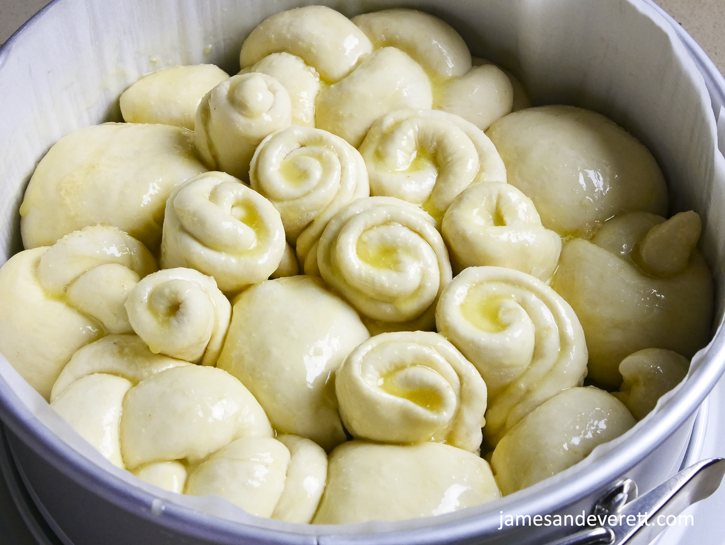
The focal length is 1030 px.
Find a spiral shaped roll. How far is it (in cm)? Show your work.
Location: (513, 340)
Edges: (471, 267), (546, 399)
Span in pixels = √((546 − 471)² + (399 − 267)²) = 152 px
Real span ≈ 5.0 cm
Depth = focal length × real span ÷ span in pixels = 1030 × 5.0 ÷ 152 = 33.9 cm
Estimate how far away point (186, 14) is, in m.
0.425
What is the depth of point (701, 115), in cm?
36.6
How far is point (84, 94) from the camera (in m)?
0.406
